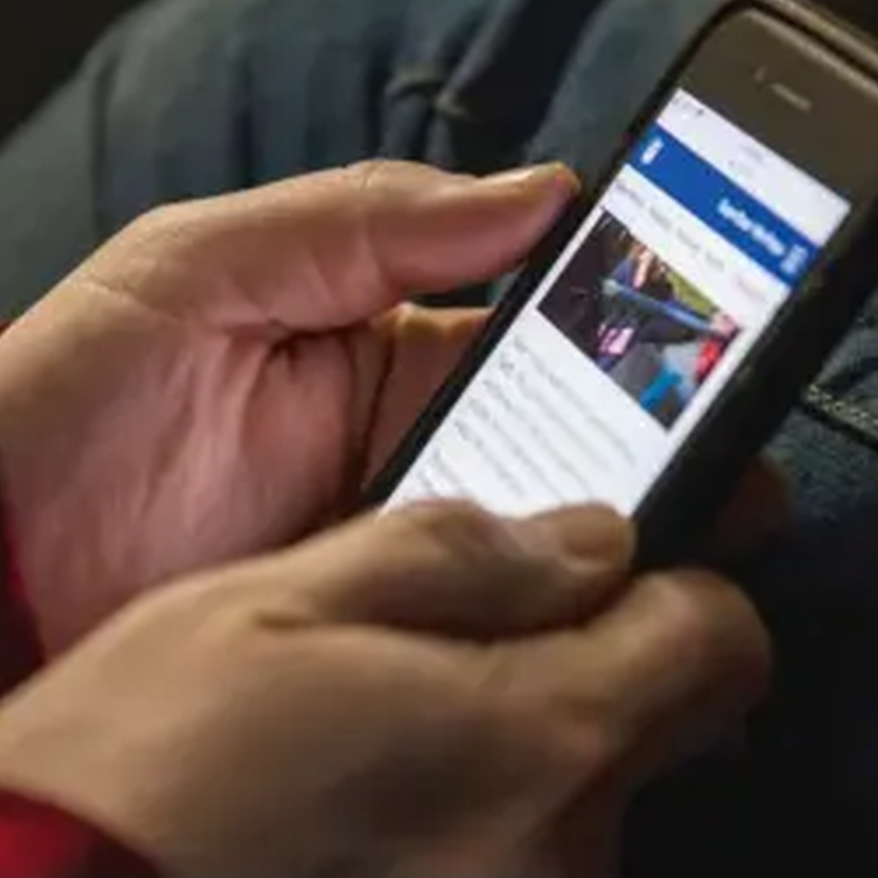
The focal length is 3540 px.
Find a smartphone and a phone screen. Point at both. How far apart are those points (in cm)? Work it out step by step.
Smartphone: pixel (690, 281), depth ≈ 64.8 cm
Phone screen: pixel (634, 323), depth ≈ 65.7 cm
Gap in the image plane ≈ 1.2 cm
Depth gap = 65.7 − 64.8 = 0.9 cm
Distance = √(gap in the image plane² + depth gap²) = √(1.2² + 0.9²) = 1.5 cm
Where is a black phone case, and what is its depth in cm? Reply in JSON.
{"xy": [792, 327], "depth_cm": 61.9}
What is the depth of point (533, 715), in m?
0.592
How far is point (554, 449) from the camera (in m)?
0.658
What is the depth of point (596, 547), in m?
0.619
